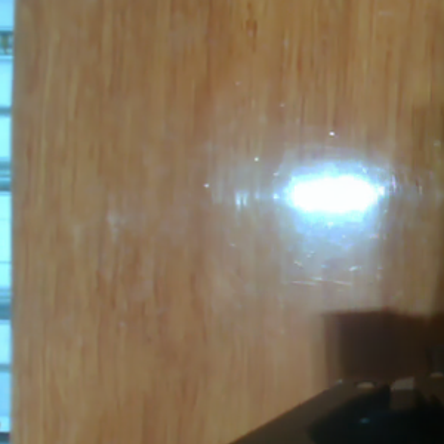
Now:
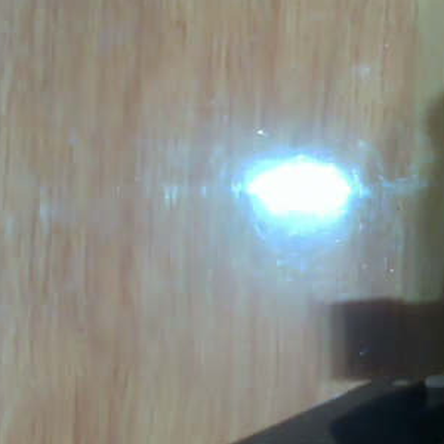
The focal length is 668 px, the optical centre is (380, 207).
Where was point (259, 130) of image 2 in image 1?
[331, 132]
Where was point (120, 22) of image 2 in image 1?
[189, 24]
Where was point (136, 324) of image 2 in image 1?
[207, 335]
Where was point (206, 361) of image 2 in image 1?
[278, 373]
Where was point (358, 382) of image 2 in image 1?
hidden
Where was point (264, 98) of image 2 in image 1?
[336, 98]
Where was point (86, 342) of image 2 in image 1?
[155, 354]
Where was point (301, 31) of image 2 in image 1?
[374, 29]
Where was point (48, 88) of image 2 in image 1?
[116, 92]
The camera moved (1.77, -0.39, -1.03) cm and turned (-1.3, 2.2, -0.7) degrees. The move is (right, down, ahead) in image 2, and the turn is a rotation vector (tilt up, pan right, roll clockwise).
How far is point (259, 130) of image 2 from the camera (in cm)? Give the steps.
Same point in image 1: (331, 132)
Lens distortion: small
Without the rotation = (331, 132) rotated by (1.3, -2.2, 0.7) degrees = (306, 116)
Shift in x = 306 - 259 = 47 px
Pixels from centre = 306 - 380 = -74 px
Depth = (focal length × move right - pixels from centre × move ahead) / shift = (668 × 1.77 - (-74) × (-1.03)) / 47 = (1182.36 - 76.22) / 47 = 1106.14 / 47 = 23.5 cm
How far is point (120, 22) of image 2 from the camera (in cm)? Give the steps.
Same point in image 1: (189, 24)
Lens distortion: small
Without the rotation = (189, 24) rotated by (1.3, -2.2, 0.7) degrees = (162, 3)
Shift in x = 162 - 120 = 42 px
Pixels from centre = 162 - 380 = -218 px
Depth = (focal length × move right - pixels from centre × move ahead) / shift = (668 × 1.77 - (-218) × (-1.03)) / 42 = (1182.36 - 224.54) / 42 = 957.82 / 42 = 22.8 cm
